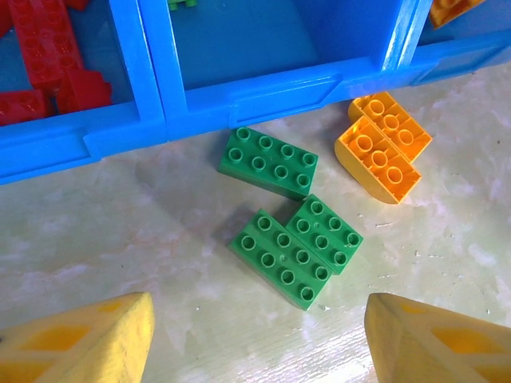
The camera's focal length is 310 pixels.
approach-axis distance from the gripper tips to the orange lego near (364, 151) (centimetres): 14.7
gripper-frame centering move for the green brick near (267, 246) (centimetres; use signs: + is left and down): (-0.4, 5.5)
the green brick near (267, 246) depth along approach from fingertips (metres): 0.087
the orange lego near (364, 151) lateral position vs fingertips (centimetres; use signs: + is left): -7.6
